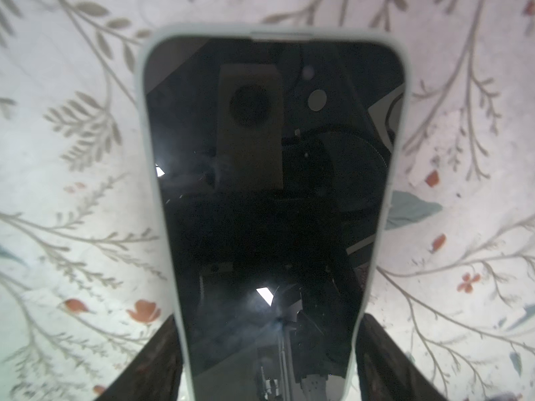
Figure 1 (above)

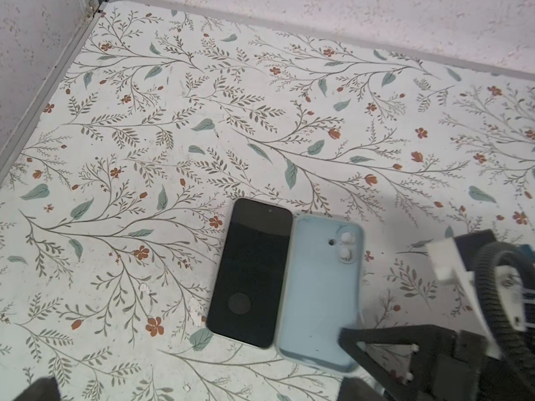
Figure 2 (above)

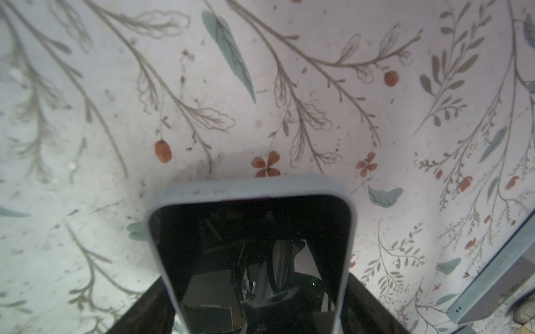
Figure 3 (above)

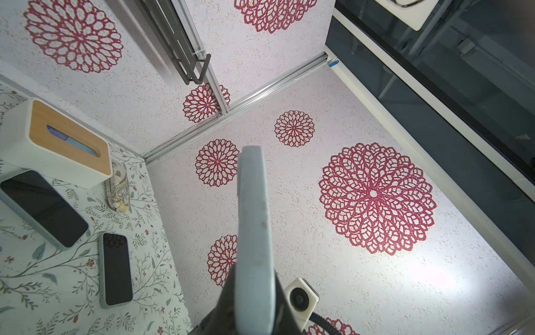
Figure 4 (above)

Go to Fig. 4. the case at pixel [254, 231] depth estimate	61 millimeters
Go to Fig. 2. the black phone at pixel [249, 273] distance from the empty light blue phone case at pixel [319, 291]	74 millimeters
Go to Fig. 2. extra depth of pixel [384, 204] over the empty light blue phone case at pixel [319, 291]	64 millimeters
